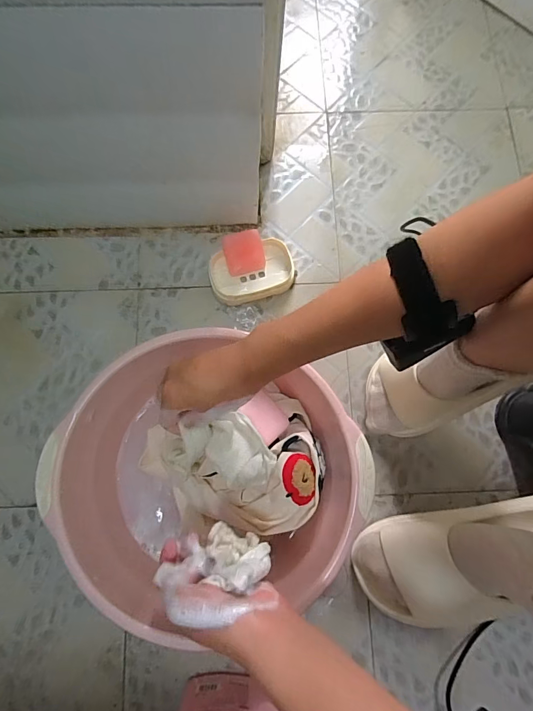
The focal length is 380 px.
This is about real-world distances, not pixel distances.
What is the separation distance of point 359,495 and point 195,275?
0.385 metres

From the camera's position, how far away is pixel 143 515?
1.530 feet

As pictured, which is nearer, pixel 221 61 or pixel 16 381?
pixel 221 61

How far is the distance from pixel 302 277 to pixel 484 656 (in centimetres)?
54.3

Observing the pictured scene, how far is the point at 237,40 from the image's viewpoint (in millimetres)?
329

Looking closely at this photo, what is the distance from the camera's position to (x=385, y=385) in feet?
1.614

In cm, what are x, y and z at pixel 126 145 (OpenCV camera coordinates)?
(-15.9, -23.7, 43.4)

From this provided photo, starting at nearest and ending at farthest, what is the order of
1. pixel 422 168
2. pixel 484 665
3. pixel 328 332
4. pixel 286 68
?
pixel 328 332 < pixel 484 665 < pixel 422 168 < pixel 286 68

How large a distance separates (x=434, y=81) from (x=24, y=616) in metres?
1.036

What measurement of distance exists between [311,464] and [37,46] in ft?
1.493

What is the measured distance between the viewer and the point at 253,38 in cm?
32.9

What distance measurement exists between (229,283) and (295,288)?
9.9 cm

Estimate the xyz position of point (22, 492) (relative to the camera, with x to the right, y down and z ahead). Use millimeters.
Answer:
(-325, 183, 495)

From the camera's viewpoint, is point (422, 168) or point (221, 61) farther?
point (422, 168)

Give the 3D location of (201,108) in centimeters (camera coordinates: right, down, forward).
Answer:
(-6.6, -25.0, 39.3)

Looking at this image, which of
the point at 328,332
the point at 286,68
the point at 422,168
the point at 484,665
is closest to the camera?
the point at 328,332

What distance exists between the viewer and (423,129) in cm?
66.5

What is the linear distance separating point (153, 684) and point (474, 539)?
1.330 feet

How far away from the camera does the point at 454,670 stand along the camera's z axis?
0.443 metres

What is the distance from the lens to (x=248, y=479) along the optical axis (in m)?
0.386

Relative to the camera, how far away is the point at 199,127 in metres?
0.416

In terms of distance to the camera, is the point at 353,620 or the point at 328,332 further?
the point at 353,620

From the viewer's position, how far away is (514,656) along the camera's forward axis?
46.8cm
